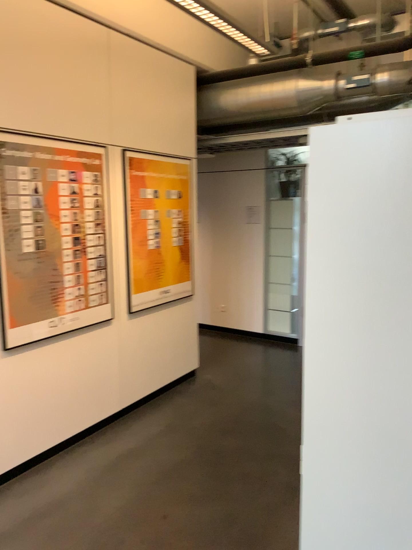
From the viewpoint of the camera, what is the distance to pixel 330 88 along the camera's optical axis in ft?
12.8

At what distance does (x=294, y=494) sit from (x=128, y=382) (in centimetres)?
162

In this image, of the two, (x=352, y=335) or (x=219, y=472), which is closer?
(x=352, y=335)

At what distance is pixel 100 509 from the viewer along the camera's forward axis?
2.58m

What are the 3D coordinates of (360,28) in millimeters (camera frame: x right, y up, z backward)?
(1346, 2084, -3961)

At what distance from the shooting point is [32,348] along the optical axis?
294cm

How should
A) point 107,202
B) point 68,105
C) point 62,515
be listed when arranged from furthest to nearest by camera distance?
point 107,202
point 68,105
point 62,515

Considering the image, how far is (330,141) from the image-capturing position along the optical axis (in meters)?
1.17

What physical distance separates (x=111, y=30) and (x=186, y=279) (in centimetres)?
220

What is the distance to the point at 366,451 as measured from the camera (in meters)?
1.20

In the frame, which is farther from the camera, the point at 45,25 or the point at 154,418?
the point at 154,418

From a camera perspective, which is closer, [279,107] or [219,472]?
[219,472]

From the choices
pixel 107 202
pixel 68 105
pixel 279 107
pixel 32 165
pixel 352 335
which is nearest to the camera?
pixel 352 335

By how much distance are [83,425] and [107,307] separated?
0.88m

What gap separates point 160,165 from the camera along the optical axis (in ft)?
13.0

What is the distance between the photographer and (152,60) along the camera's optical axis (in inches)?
148

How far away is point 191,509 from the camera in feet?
8.41

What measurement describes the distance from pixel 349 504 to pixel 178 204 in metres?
3.31

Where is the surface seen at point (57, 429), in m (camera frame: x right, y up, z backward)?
(-1.02, -1.11, -3.16)

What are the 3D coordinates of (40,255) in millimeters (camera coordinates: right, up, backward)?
(-1048, 85, -2916)

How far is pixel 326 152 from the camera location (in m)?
1.18

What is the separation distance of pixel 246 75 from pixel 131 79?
1266 millimetres

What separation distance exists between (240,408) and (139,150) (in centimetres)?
229
